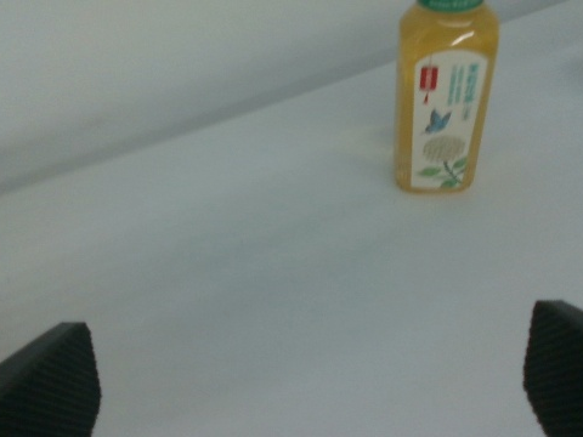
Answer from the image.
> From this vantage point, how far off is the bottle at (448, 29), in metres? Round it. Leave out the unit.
0.33
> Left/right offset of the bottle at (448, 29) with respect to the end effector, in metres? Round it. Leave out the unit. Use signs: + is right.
+0.09
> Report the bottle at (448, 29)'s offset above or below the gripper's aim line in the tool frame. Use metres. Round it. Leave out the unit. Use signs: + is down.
-0.05
